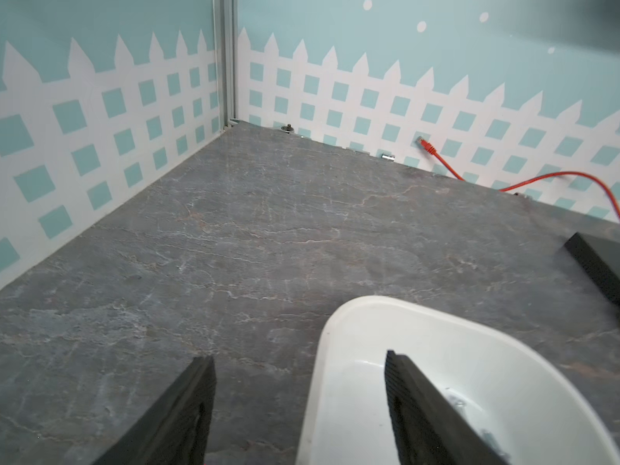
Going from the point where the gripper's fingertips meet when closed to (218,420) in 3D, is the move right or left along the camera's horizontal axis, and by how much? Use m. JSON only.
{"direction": "left", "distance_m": 0.056}

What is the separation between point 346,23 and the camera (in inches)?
17.68

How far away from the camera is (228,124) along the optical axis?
0.565 metres

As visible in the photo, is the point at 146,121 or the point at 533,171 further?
the point at 533,171

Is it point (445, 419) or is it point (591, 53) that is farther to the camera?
point (591, 53)

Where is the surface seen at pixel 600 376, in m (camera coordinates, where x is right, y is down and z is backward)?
(0.269, 0.125, -0.259)

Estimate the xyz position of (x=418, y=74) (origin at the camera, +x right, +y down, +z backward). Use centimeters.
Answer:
(19.2, -26.6, -47.1)

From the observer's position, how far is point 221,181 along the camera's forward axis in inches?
15.13

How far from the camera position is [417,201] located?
44.1 cm

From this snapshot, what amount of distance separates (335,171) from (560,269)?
342 millimetres

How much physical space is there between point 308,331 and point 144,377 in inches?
5.09

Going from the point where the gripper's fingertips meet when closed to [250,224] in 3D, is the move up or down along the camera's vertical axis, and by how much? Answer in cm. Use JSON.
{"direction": "up", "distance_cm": 5.8}

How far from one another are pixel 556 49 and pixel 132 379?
2.194 feet

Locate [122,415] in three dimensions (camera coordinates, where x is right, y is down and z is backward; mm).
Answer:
(-123, 112, -165)

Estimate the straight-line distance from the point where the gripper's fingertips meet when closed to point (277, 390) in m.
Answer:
0.117

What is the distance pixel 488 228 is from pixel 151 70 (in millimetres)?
547

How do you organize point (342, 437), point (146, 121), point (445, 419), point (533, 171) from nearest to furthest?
point (445, 419) → point (342, 437) → point (146, 121) → point (533, 171)

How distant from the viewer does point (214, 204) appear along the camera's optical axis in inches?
13.33

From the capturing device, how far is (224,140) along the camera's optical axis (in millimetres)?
488

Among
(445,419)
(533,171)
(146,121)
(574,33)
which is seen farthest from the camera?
(533,171)

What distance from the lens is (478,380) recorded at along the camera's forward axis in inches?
7.93

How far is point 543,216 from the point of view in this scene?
48.0cm

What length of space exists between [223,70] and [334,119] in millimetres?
244

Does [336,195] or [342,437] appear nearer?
[342,437]

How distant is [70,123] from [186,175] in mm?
139

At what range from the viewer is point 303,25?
0.463m

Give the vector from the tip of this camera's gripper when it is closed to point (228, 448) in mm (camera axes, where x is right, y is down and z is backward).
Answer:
(-46, 80, -68)
